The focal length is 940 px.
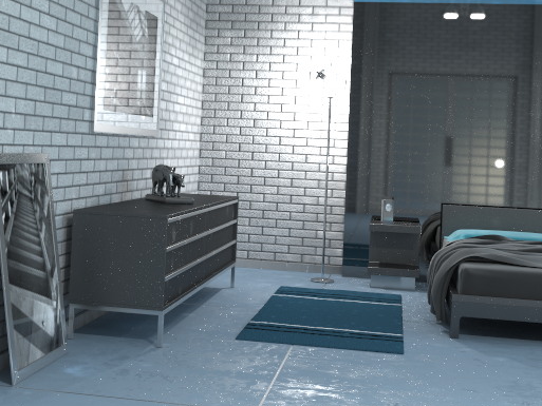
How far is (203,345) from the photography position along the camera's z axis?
197 inches

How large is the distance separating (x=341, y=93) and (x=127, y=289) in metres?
3.29

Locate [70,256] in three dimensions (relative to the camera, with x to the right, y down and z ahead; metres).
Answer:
(-1.09, 0.29, 5.04)

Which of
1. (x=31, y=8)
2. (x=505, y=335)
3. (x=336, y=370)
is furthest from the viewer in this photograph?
(x=505, y=335)

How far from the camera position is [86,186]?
5.23 meters

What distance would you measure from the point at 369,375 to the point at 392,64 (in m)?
3.89

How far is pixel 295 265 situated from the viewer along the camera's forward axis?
820cm

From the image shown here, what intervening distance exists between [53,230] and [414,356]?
6.51ft

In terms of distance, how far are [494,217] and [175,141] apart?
2623mm

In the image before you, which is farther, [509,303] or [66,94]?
[509,303]

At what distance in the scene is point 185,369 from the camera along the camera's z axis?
4442mm

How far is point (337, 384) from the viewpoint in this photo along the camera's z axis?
14.3ft

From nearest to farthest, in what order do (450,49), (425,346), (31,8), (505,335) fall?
(31,8)
(425,346)
(505,335)
(450,49)

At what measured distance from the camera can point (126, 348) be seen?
15.8 ft

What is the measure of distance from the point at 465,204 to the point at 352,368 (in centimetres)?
348

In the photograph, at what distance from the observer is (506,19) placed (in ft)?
25.3

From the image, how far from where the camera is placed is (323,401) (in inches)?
159

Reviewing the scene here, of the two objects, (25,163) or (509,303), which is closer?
(25,163)

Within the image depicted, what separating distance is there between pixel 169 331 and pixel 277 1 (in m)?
3.80

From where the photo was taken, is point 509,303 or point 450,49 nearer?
point 509,303

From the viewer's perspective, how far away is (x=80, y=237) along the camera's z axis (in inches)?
192

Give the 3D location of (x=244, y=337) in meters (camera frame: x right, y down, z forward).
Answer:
(-0.15, 0.73, 5.20)

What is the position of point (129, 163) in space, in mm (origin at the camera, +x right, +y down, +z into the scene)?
(-925, -254, 6073)
